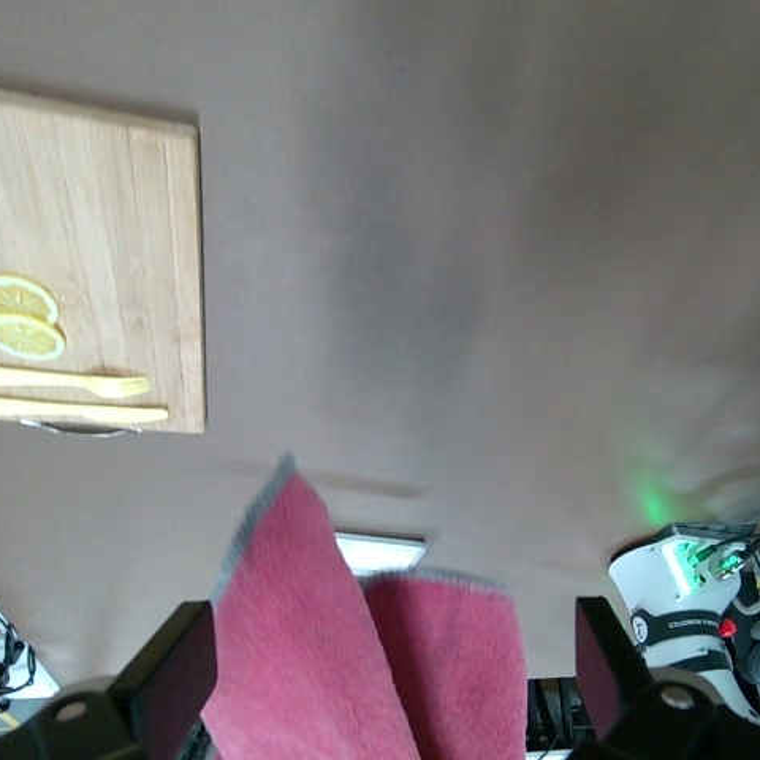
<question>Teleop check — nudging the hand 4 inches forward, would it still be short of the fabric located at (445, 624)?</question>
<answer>Nope</answer>
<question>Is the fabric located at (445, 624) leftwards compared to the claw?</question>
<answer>Nope</answer>
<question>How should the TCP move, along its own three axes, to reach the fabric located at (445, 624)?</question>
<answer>Right: 0.6 inches; down: 1.2 inches; forward: 1.9 inches</answer>
